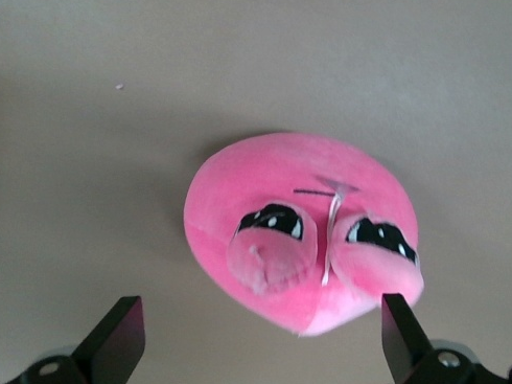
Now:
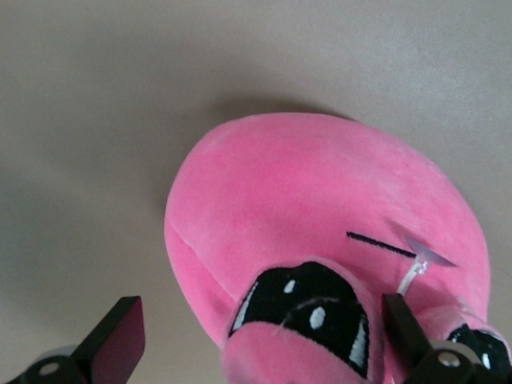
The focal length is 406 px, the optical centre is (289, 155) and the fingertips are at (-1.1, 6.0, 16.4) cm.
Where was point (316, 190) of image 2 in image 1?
[270, 172]
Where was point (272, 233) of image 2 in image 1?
[248, 201]
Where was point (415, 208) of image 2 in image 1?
[337, 170]
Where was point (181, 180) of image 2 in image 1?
[190, 193]
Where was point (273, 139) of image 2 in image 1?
[241, 152]
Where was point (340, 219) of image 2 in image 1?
[288, 183]
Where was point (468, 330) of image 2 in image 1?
[369, 221]
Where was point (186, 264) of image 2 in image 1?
[202, 242]
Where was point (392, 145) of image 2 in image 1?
[320, 139]
